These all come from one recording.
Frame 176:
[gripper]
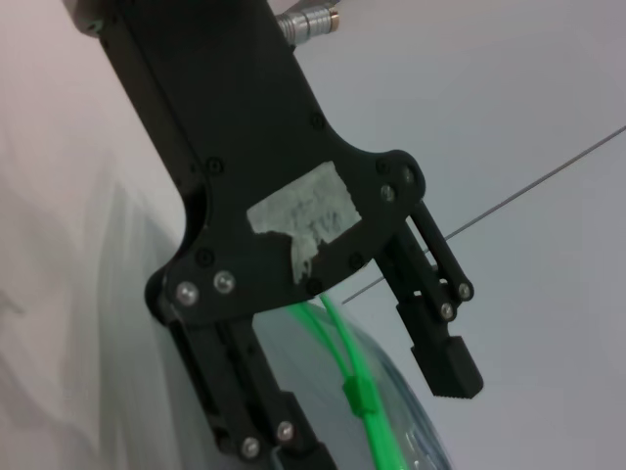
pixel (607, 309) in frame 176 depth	48.8 centimeters.
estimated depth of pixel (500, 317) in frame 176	52.0 centimeters.
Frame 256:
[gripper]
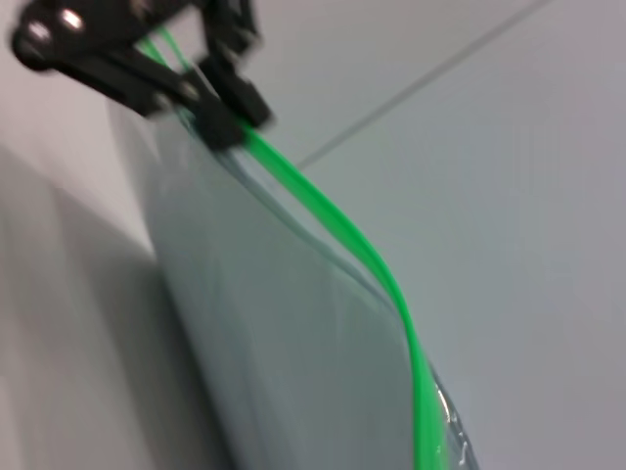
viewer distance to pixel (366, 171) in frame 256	54.0 centimeters.
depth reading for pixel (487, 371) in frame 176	51.0 centimeters.
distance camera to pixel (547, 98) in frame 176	57.0 centimeters.
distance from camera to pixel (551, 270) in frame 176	51.5 centimeters.
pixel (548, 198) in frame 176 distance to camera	53.6 centimeters.
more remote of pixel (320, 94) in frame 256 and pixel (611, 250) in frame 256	Pixel (320, 94) in frame 256.
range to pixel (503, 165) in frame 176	56.2 centimeters.
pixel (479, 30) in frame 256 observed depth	53.9 centimeters.
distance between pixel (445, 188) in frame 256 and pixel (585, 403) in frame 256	19.8 centimeters.
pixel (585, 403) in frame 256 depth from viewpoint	38.9 centimeters.
